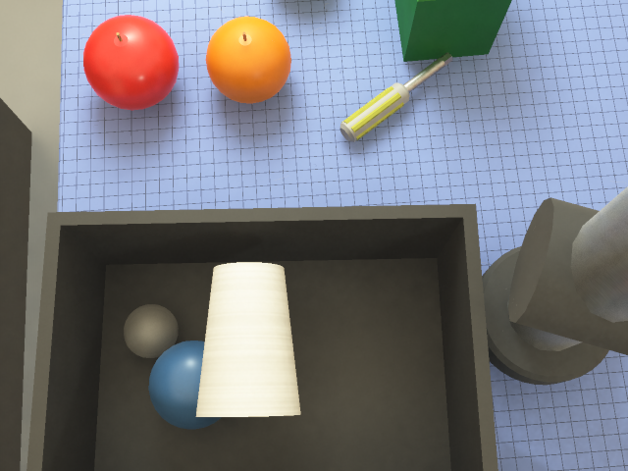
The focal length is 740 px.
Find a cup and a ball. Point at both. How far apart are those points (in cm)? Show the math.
Cup: pixel (248, 344), depth ~ 49.6 cm
Ball: pixel (150, 331), depth ~ 57.2 cm
Gap in the image plane ~ 8.2 cm
Depth gap = 57.2 - 49.6 = 7.6 cm
Distance = sqrt(gap in the image plane**2 + depth gap**2) = sqrt(8.2**2 + 7.6**2) = 11.2 cm
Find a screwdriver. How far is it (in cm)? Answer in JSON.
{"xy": [387, 102], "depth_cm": 64.9}
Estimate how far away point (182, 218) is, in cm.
51.8
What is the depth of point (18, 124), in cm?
146.2
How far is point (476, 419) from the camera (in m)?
0.488
